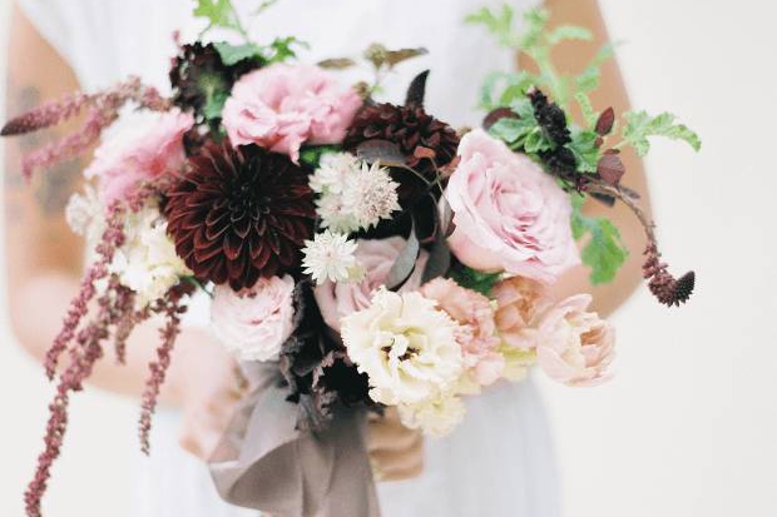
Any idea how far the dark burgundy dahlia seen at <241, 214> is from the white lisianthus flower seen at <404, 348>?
Approximately 4.7 inches.
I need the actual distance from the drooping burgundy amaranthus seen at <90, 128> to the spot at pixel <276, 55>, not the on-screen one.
Approximately 5.0 inches.
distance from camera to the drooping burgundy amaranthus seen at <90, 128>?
Approximately 31.0 inches.
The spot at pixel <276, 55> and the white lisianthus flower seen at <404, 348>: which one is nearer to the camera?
The white lisianthus flower seen at <404, 348>.
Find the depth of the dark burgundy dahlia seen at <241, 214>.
Approximately 28.6 inches.
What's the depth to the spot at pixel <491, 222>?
Approximately 27.9 inches.
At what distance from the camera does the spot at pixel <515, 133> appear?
Approximately 29.4 inches.
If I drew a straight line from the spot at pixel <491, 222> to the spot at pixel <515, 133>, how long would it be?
Approximately 2.6 inches.
